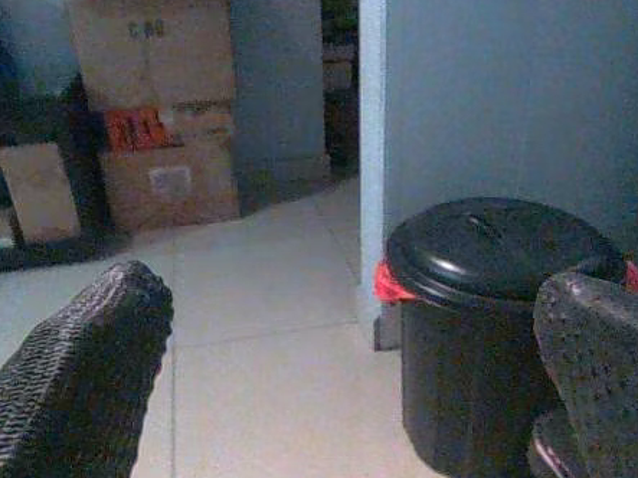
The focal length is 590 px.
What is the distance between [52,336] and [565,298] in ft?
0.246

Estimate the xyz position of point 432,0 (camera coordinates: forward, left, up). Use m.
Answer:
(1.069, -0.206, 0.433)

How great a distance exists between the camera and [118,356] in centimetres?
7.7

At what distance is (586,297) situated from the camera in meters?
0.088

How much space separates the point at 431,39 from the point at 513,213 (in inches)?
14.21

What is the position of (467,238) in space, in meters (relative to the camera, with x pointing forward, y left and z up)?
(0.948, -0.238, 0.002)

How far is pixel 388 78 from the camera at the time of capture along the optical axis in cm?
111.6

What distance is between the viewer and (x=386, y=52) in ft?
3.597

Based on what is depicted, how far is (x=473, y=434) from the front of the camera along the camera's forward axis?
0.984 meters

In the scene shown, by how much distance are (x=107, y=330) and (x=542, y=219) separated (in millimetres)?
1009

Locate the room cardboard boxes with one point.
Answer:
(149, 64)

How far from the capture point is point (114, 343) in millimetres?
77

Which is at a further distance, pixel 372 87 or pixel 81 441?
pixel 372 87

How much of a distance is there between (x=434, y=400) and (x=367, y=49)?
68.2 centimetres

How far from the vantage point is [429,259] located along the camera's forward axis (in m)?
0.921

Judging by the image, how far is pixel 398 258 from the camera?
0.966 metres

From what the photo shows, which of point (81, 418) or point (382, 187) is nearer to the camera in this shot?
point (81, 418)

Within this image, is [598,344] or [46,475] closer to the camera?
[46,475]
